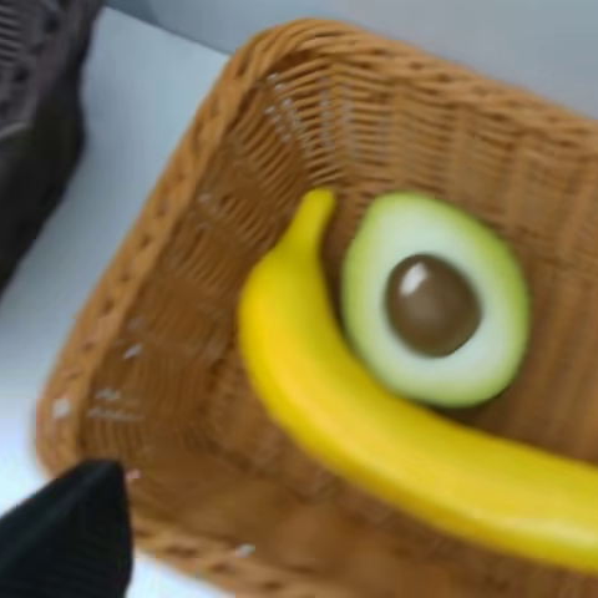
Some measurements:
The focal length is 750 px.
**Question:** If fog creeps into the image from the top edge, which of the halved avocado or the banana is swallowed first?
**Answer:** The halved avocado

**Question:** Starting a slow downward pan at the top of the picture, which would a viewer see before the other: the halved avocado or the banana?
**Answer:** The halved avocado

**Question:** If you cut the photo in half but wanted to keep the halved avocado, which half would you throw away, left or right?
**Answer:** Left

